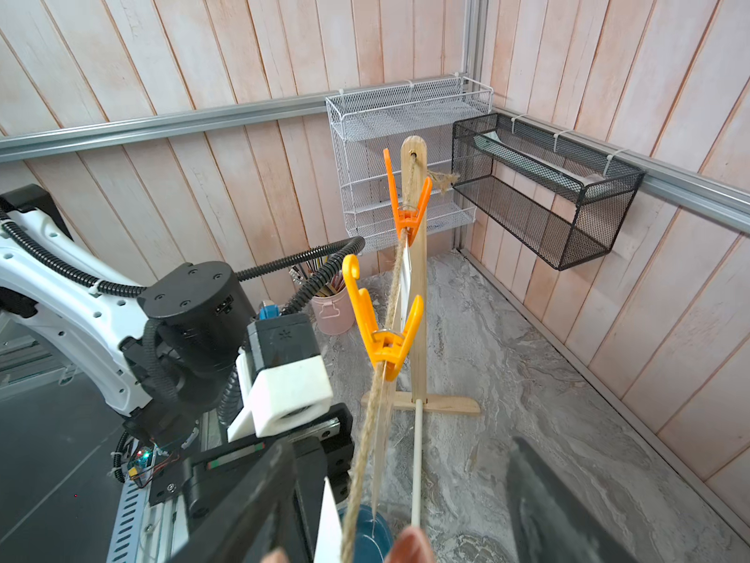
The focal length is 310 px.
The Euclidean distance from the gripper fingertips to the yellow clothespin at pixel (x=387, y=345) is 2.7 in.
